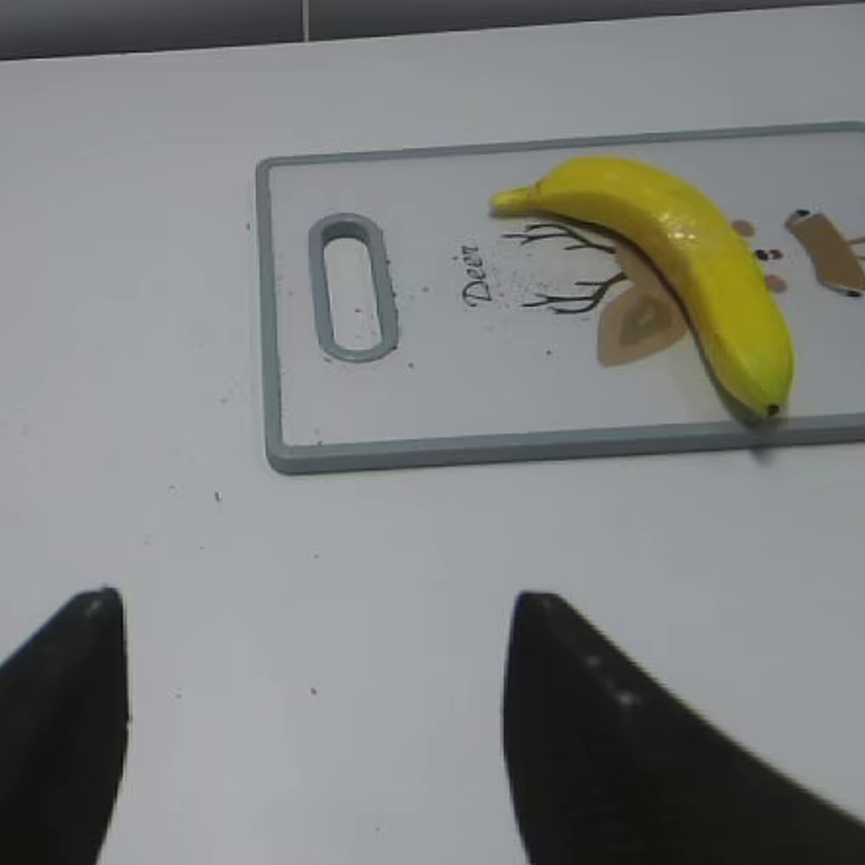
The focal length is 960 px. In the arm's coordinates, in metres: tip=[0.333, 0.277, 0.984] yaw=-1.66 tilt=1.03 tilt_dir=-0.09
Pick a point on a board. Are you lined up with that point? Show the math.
Board: pixel (450, 426)
Where the gripper would land if lowered vertically: below the picture
Offset right in the picture ≈ 0.065 m
Offset up in the picture ≈ 0.211 m
Picture right, in the arm's axes = (cos(yaw), sin(yaw)) = (cos(-1.66), sin(-1.66)) = (-0.089, -0.996)
Picture up, in the arm's axes = (-sin(yaw), cos(yaw)) = (0.996, -0.089)
Move = offset right × picture right + offset up × picture up = 0.065 × (-0.089, -0.996) + 0.211 × (0.996, -0.089) = (0.204, -0.084) m
Target = tip + move = (0.333, 0.277) + (0.204, -0.084) = (0.537, 0.193) m
Distance to move = √(0.204² + (-0.084)²) = 0.221 m
Lined up (within 0.02 m)? 0.221 ≥ 0.02, so no
